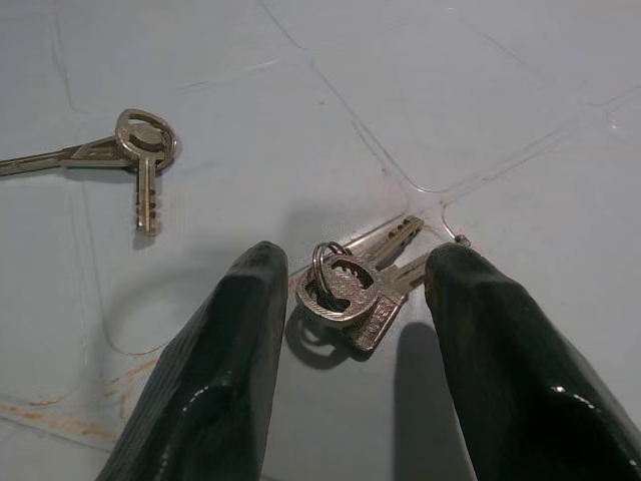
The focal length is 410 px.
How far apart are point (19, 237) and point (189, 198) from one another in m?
0.052

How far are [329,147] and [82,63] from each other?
12.9cm

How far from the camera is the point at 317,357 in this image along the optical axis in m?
0.107

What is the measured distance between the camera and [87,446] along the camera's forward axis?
0.301 feet

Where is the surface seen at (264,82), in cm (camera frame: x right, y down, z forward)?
(-2.6, -7.1, 19.1)

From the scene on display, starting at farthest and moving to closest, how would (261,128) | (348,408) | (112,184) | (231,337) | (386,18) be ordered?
(386,18) > (261,128) > (112,184) > (348,408) > (231,337)

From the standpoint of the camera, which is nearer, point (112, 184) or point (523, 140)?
point (112, 184)

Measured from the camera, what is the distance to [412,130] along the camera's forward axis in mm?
173

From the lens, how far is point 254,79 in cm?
19.2

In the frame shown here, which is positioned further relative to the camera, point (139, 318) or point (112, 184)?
point (112, 184)

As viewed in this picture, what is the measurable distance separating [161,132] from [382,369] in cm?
11.7

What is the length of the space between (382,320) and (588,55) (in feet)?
0.700

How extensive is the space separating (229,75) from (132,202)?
8.7 centimetres

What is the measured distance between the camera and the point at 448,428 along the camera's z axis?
9.7 centimetres

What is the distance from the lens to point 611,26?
25.3 cm

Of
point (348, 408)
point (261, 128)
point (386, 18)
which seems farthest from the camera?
point (386, 18)

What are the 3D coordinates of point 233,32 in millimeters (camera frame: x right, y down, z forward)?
(-47, -110, 222)

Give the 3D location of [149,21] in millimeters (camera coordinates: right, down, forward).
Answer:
(-94, -117, 224)

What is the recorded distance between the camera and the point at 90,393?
99 millimetres

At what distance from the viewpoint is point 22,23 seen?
0.215 m

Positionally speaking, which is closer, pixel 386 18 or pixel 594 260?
pixel 594 260

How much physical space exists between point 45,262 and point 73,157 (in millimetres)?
42

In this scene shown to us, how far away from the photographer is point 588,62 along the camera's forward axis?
0.727ft
